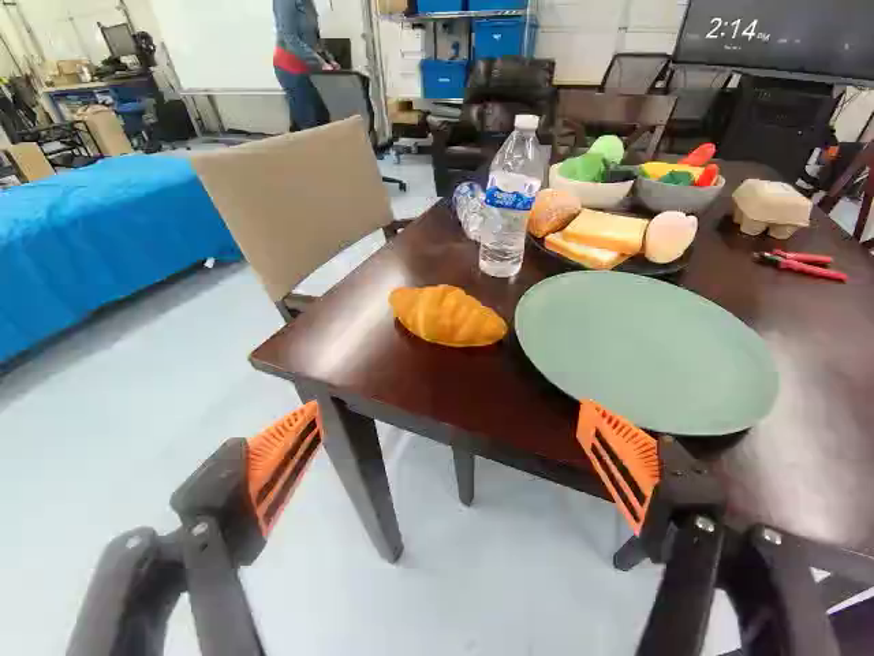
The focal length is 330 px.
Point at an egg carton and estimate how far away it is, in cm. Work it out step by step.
Pixel: (770, 209)
Edge pixels: (767, 234), (774, 182)
Apparent span = sqrt((774 - 767)**2 + (234 - 182)**2) = 52 px
Physical span ~ 9.2 cm
Distance from the camera = focal length * physical span / apparent span = 330 * 9.2 / 52 = 58.4 cm
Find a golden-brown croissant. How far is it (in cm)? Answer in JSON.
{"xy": [448, 316], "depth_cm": 34.8}
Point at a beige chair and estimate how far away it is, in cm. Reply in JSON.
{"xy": [294, 207], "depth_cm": 73.6}
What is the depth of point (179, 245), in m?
1.596
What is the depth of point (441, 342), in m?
0.363
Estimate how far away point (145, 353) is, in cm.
142.8
